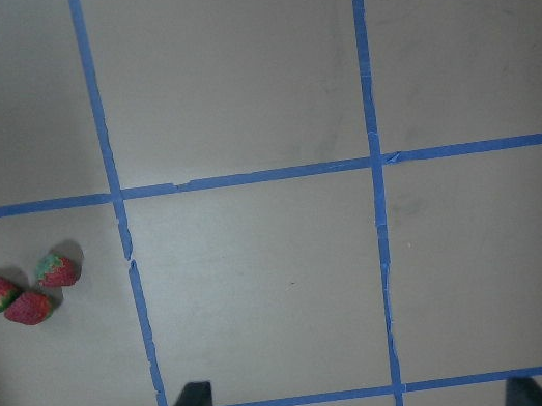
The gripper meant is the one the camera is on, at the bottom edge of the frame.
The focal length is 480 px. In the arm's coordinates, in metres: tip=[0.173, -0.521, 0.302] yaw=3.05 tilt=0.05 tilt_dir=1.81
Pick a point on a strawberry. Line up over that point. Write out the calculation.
Strawberry: at (1, 291)
Where the gripper would land: (329, 230)
Error right in the image ≈ -0.308 m
Error up in the image ≈ -0.045 m
Image right, in the arm's axes = (cos(yaw), sin(yaw)) = (cos(3.05), sin(3.05)) = (-0.996, 0.091)
Image up, in the arm's axes = (-sin(yaw), cos(yaw)) = (-0.091, -0.996)
Move = error right × image right + error up × image up = -0.308 × (-0.996, 0.091) + (-0.045) × (-0.091, -0.996) = (0.311, 0.017) m
Target = tip + move = (0.173, -0.521) + (0.311, 0.017) = (0.484, -0.504) m
Distance to move = √(0.311² + 0.017²) = 0.311 m
Already lined up (within 0.02 m)? 0.311 ≥ 0.02, so no
